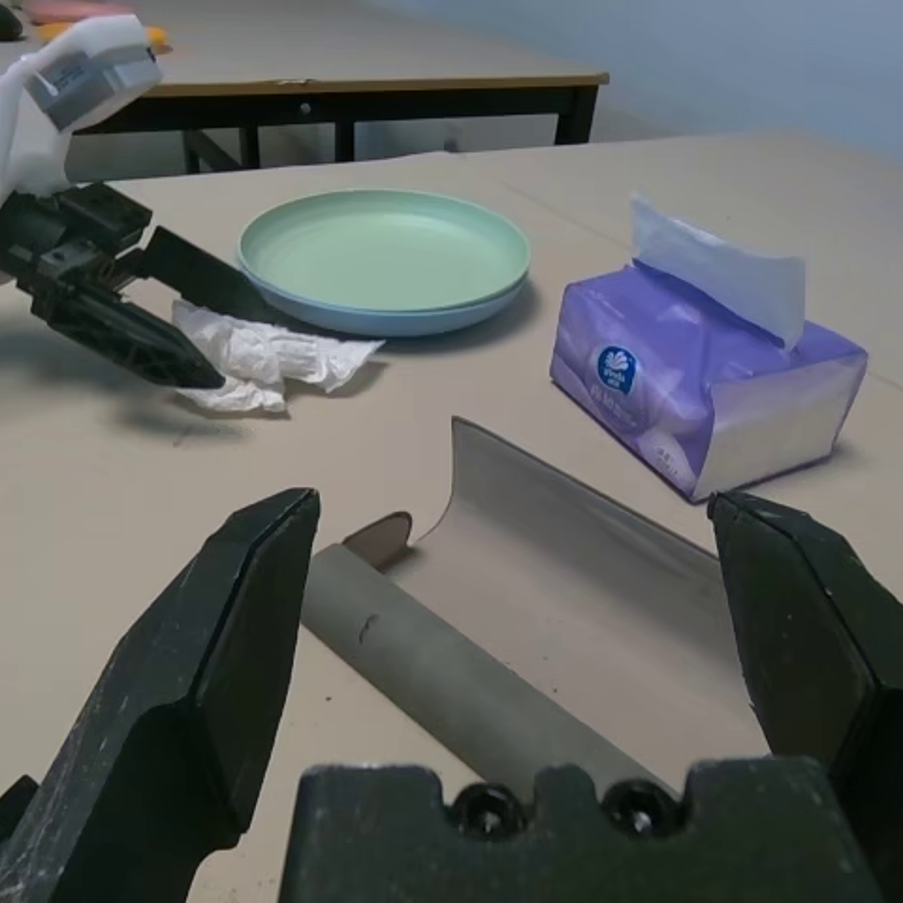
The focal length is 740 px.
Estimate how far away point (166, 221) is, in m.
0.56
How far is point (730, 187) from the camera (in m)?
0.81
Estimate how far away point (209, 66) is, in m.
1.15
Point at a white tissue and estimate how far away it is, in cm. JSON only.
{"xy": [258, 356], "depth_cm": 36.0}
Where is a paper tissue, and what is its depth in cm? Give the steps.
Position in the image: (689, 348)
Opposite edges: (608, 275), (832, 446)
Apparent size = sqrt((832 - 608)^2 + (446 - 275)^2) = 282 px
True size: about 14.0 cm
Distance from the camera = focal length * true size / apparent size = 740 * 14.0 / 282 = 36.7 cm
